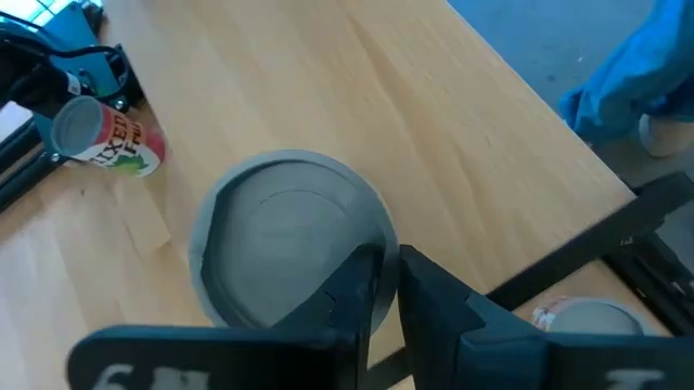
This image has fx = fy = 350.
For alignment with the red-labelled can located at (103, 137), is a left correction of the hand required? yes
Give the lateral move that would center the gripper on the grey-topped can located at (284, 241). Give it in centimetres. 3.2cm to the left
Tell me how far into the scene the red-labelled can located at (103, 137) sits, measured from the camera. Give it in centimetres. roughly 34.8cm
